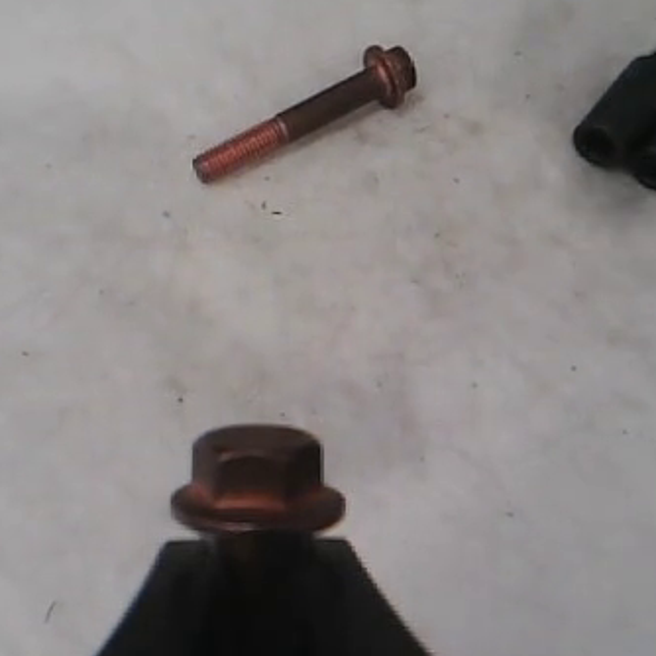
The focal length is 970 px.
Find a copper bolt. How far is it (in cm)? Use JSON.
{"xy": [387, 75], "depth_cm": 28.7}
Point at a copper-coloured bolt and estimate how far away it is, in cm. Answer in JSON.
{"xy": [256, 472], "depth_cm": 10.5}
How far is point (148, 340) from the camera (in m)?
0.27
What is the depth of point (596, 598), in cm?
26.3
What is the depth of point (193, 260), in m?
0.28
